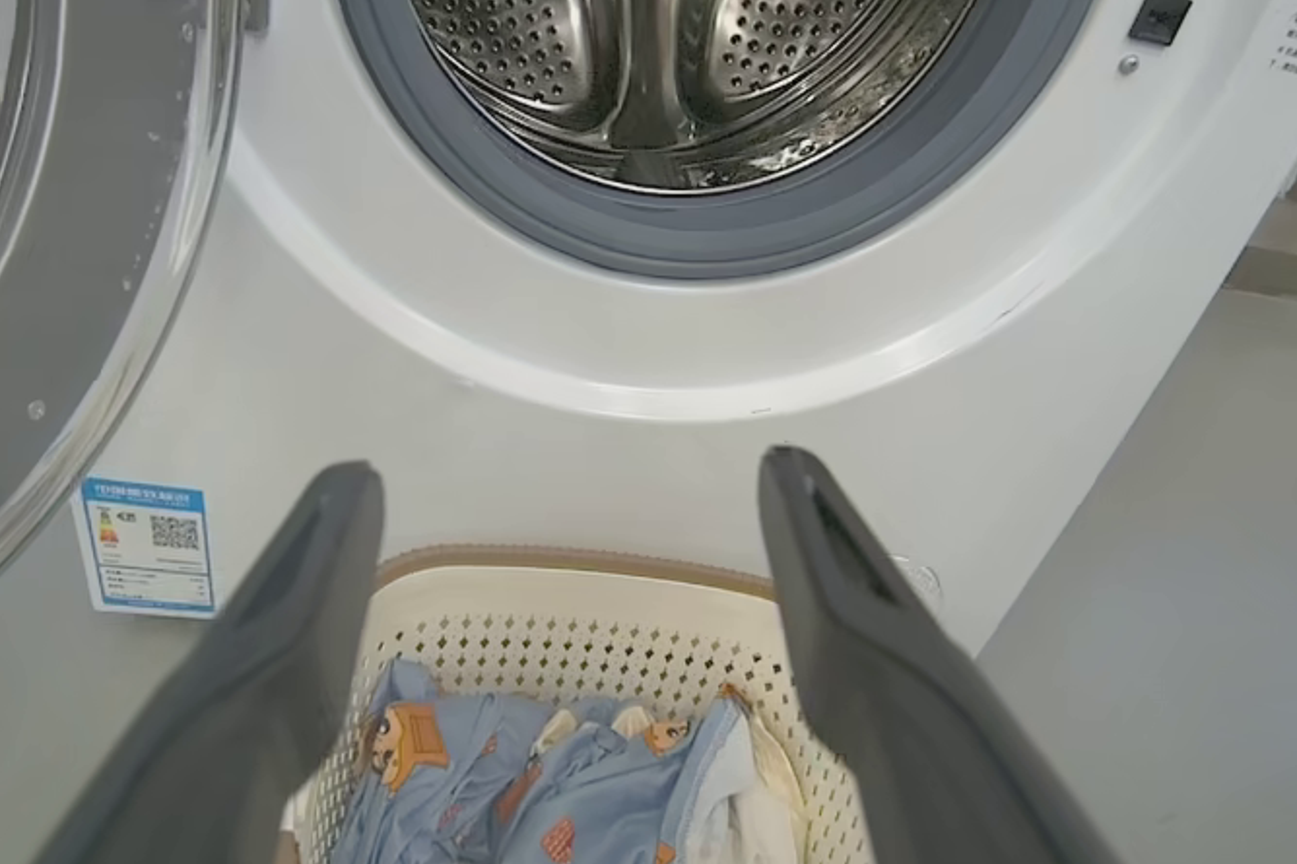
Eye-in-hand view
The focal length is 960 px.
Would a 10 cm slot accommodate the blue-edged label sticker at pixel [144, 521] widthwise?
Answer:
yes
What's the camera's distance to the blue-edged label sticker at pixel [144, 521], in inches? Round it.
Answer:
20 in from the camera.
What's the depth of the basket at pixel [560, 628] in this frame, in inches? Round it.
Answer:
21 in or so.
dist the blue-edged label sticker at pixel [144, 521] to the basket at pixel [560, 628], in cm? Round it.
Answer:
It comes to 23 cm.
